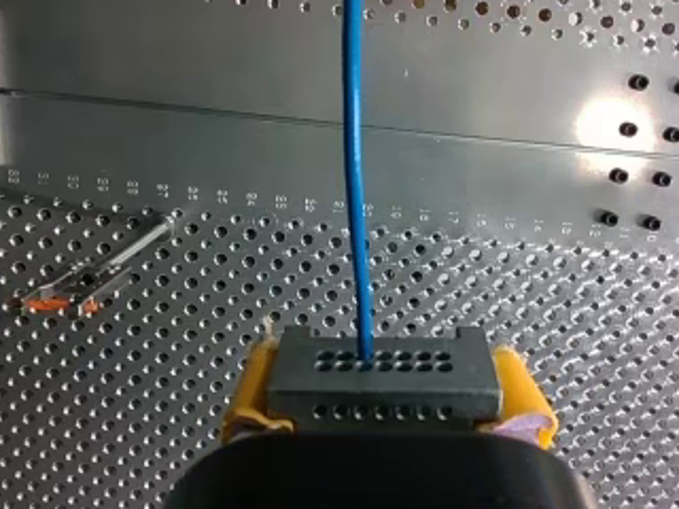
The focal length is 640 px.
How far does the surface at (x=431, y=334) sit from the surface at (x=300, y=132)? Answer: It's about 6.8 in.
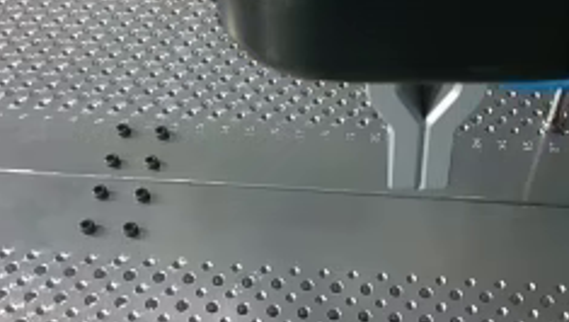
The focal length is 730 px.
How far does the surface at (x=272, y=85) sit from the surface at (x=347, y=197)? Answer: It's about 5.1 in.
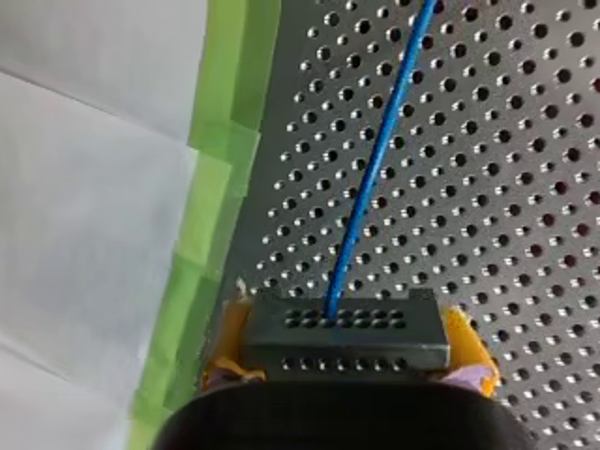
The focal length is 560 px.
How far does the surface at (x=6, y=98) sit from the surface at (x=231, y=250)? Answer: It's about 8.4 in.
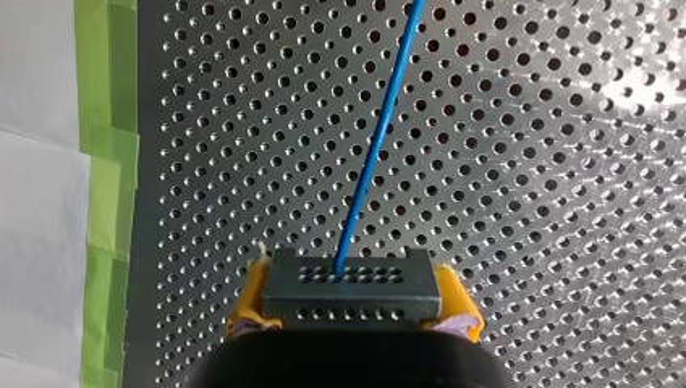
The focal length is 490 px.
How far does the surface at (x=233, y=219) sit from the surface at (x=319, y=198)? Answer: It's about 2.9 in.
